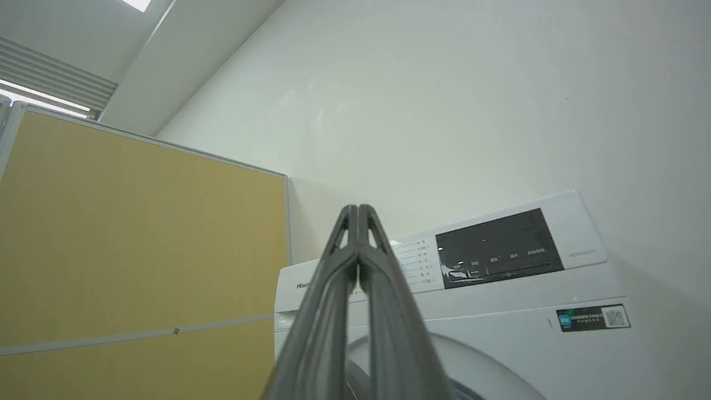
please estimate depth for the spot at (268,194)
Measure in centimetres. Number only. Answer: 146.0
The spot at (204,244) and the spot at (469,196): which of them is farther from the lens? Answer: spot at (204,244)
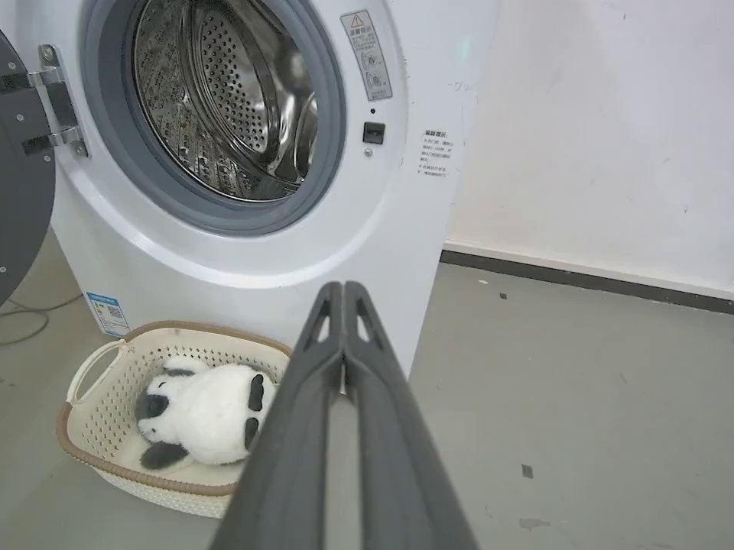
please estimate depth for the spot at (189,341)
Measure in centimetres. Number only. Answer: 60.4
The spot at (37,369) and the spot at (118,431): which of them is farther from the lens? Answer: spot at (37,369)
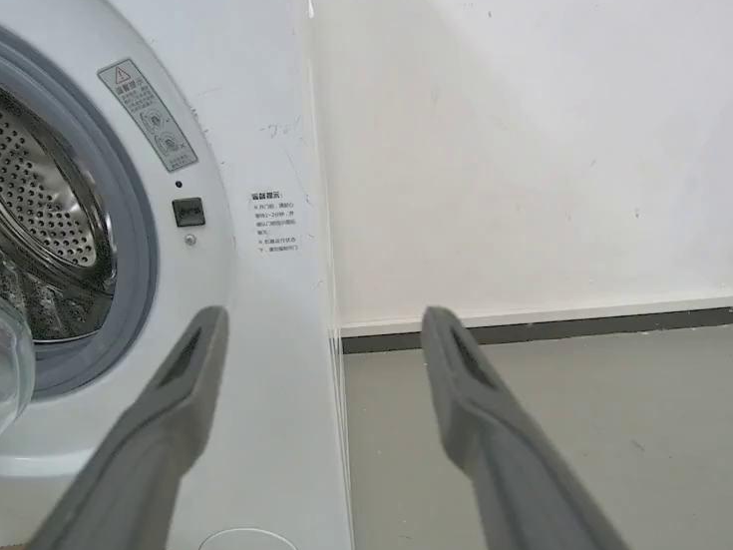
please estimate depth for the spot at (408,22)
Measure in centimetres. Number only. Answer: 76.8
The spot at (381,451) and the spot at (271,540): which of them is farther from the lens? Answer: spot at (381,451)
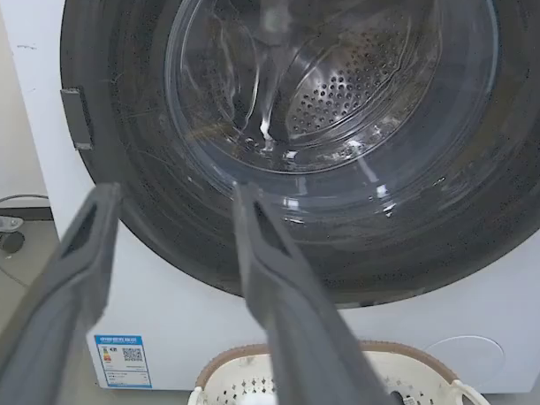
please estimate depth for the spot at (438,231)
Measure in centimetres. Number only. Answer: 48.2
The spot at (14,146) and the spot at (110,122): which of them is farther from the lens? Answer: spot at (14,146)
